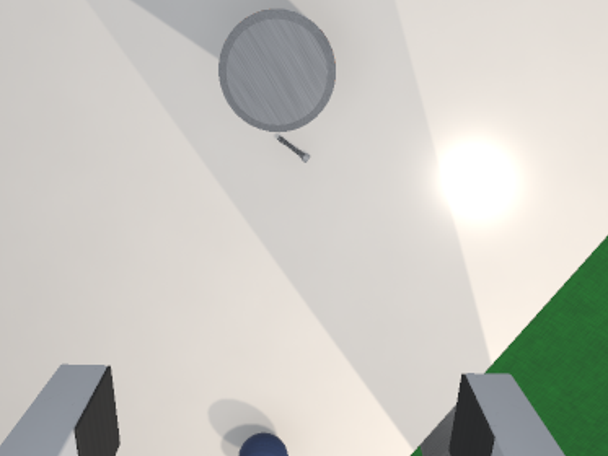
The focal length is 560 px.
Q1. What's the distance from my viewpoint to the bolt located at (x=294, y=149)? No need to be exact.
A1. I'd say 40 centimetres.

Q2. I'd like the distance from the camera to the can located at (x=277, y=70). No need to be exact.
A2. Estimated at 25 centimetres.

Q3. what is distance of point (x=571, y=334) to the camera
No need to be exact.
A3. It's 131 centimetres away.

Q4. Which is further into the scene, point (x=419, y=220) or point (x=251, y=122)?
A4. Point (x=419, y=220), it's more distant.

